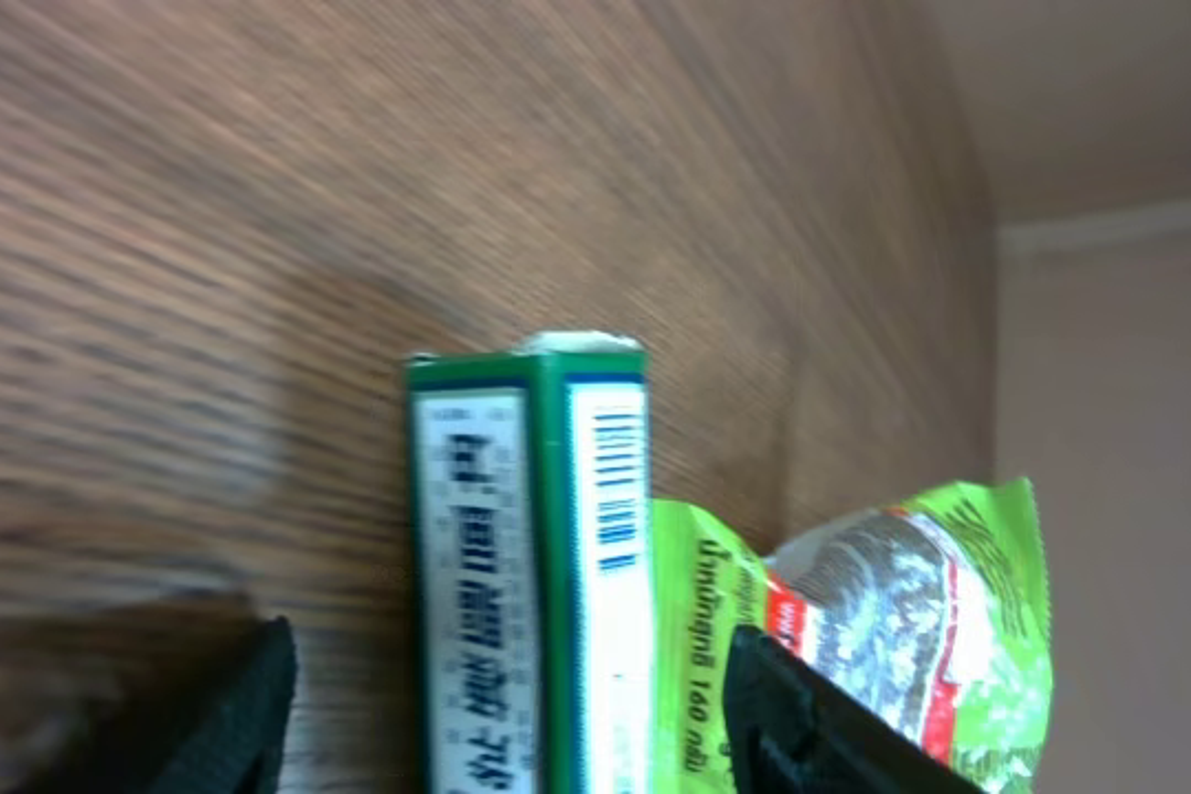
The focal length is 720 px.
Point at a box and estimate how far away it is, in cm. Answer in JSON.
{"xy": [528, 415], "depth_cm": 9.7}
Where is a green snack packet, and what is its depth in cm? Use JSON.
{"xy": [900, 596], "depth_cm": 17.2}
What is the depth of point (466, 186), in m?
0.13
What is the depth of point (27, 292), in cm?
7.8
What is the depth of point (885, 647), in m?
0.17
